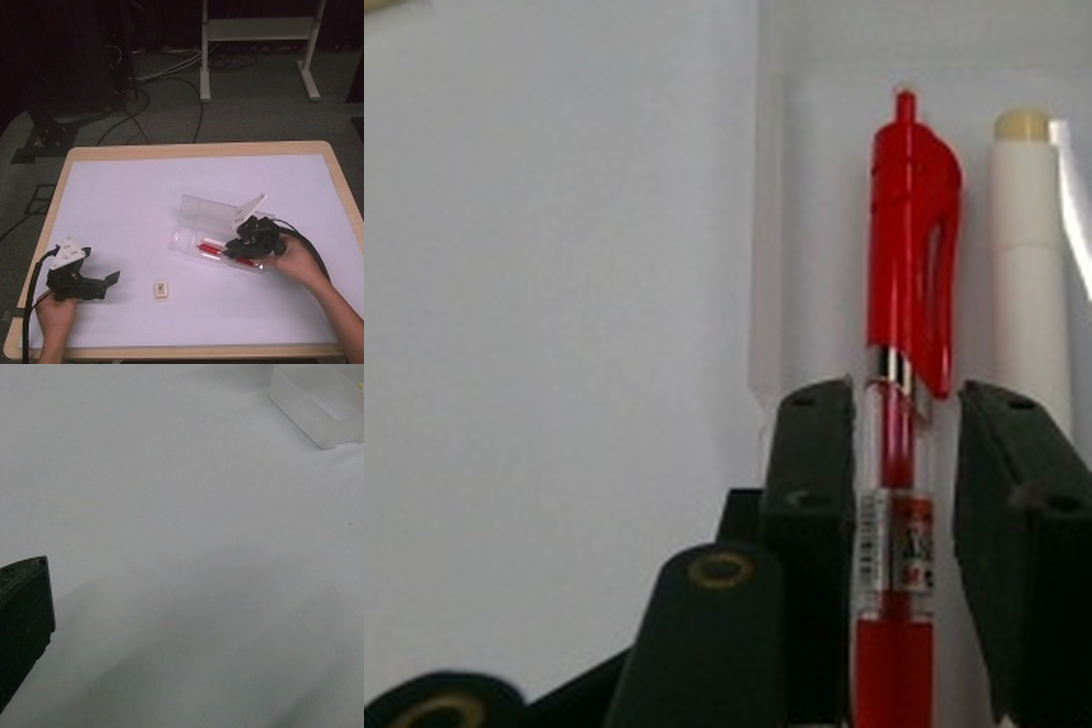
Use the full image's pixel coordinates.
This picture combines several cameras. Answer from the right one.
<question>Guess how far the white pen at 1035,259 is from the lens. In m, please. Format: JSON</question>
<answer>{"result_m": 0.126}</answer>
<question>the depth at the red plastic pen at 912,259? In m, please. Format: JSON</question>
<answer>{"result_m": 0.113}</answer>
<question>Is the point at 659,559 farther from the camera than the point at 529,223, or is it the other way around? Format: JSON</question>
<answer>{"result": "point at 529,223"}</answer>
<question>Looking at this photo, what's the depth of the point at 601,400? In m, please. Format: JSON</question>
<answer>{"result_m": 0.143}</answer>
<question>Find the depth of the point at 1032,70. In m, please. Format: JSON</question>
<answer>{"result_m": 0.152}</answer>
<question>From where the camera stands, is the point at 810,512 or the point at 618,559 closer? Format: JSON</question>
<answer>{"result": "point at 810,512"}</answer>
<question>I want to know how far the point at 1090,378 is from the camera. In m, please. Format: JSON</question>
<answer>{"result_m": 0.130}</answer>
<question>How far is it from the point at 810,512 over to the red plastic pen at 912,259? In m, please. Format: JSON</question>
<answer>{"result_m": 0.054}</answer>
